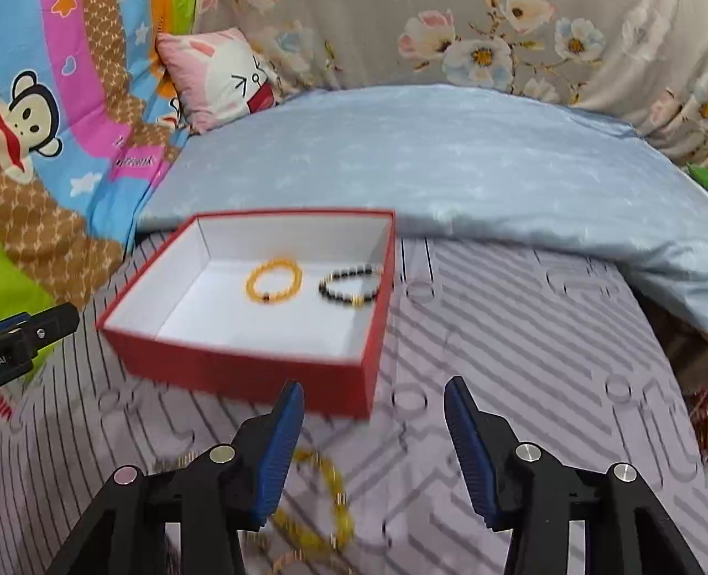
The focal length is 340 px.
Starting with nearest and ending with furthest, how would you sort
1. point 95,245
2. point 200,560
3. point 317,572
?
point 200,560 → point 317,572 → point 95,245

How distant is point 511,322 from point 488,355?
0.048m

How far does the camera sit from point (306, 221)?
1.110ft

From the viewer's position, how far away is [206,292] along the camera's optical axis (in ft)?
1.133

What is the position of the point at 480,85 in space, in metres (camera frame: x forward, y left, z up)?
(0.904, -0.390, 0.649)

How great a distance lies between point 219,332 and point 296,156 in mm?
360

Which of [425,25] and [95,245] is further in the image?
[425,25]

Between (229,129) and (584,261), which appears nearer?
(584,261)

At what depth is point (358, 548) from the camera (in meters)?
0.156

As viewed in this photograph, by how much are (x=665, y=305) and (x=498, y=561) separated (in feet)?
1.358

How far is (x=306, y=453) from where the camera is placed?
20.6 centimetres

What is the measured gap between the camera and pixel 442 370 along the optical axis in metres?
0.249

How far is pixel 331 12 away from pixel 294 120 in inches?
17.13

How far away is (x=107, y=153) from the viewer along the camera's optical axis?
48.2cm

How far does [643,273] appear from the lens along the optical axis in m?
0.336

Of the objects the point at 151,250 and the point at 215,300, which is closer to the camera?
the point at 215,300

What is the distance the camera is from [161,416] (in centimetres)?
23.0

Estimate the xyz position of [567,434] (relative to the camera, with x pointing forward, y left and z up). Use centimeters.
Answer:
(19.0, -14.9, -10.2)

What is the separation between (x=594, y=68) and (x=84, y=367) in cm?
133.8

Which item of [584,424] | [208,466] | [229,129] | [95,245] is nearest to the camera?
[208,466]

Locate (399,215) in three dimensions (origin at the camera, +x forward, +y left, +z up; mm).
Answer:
(377, -51, 81)

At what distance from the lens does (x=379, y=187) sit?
1.401ft

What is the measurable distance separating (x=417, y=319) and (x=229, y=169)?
0.424 m
